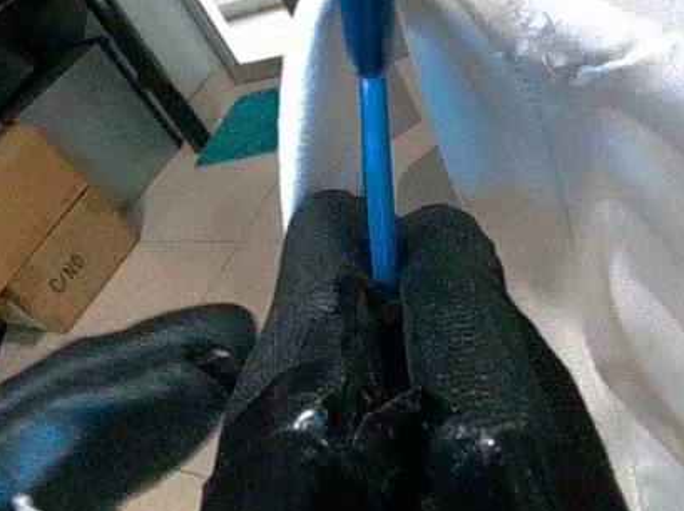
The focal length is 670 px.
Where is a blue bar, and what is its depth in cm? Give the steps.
Pixel: (372, 86)
Endpoints: (371, 78), (386, 289)
Size in pixels = sqrt((386 - 371)**2 + (289 - 78)**2) = 212 px
Physical size ~ 2.5 cm
Depth = focal length * physical size / size in pixels = 670 * 2.5 / 212 = 7.9 cm
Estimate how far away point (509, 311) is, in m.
0.07
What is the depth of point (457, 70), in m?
0.11
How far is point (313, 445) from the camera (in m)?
0.06
